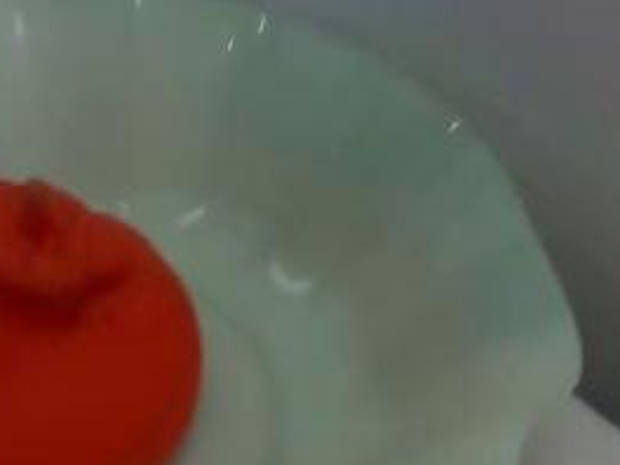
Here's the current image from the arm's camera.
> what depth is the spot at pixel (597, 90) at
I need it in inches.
15.7 inches.
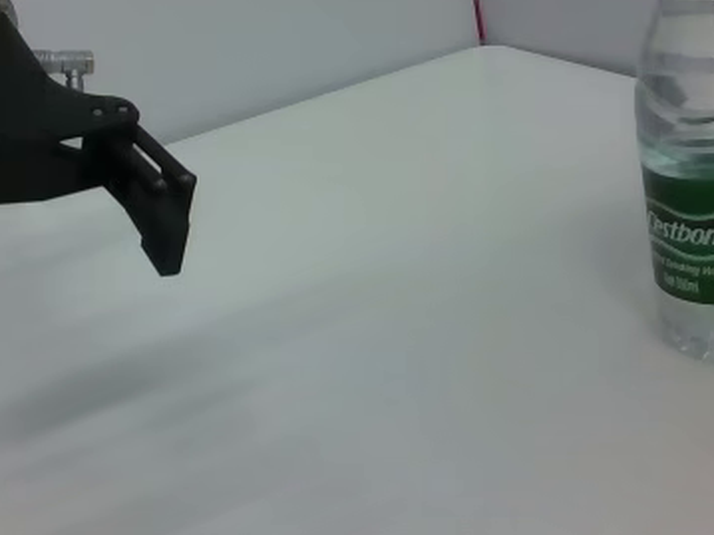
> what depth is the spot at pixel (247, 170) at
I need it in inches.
32.4 inches.
